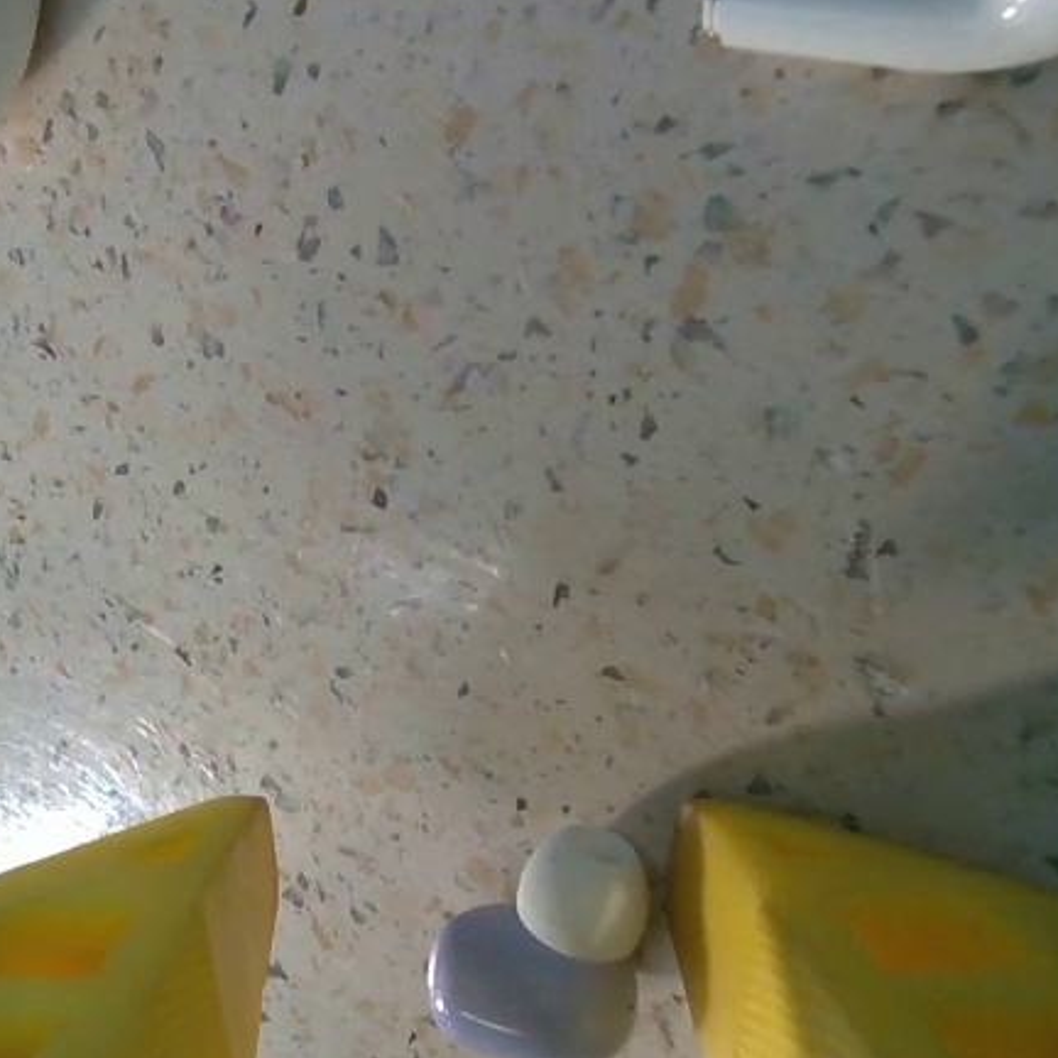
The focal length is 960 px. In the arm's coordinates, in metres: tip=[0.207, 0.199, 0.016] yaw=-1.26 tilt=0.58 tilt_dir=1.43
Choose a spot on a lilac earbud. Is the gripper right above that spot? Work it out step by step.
Lilac earbud: pixel (537, 983)
Where the gripper would land: (520, 801)
Error right in the picture ≈ 0.007 m
Error up in the picture ≈ -0.012 m
Picture right, in the arm's axes = (cos(yaw), sin(yaw)) = (cos(-1.26), sin(-1.26)) = (0.306, -0.952)
Picture up, in the arm's axes = (-sin(yaw), cos(yaw)) = (0.952, 0.306)
Move = error right · picture right + error up · picture up = 0.007 · (0.306, -0.952) + (-0.012) · (0.952, 0.306) = (-0.009, -0.010) m
Target = tip + move = (0.207, 0.199) + (-0.009, -0.010) = (0.198, 0.189) m
Distance to move = √((-0.009)² + (-0.010)²) = 0.013 m
Lined up (within 0.02 m)? 0.013 < 0.02, so yes
